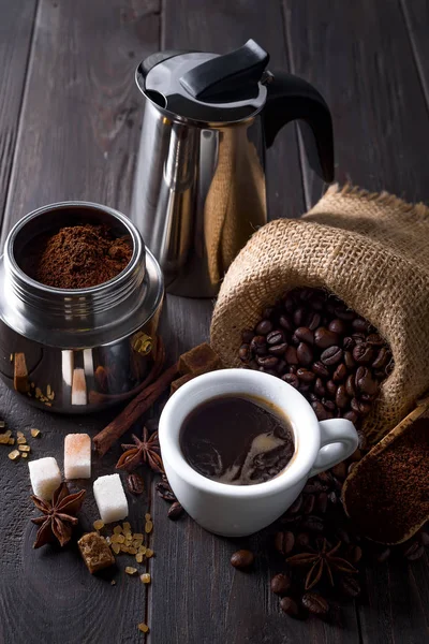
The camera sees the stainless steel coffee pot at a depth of 0.656 m.
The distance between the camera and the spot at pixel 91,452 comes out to 0.632 m.
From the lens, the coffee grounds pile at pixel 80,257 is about 0.621 m away.
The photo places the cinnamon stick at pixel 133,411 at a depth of 0.642 m.
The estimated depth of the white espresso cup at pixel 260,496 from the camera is 0.557 m.
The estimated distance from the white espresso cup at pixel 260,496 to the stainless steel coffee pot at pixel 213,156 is 0.189 m.
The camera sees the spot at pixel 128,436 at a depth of 0.640 m.
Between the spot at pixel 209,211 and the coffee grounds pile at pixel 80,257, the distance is 0.088 m.
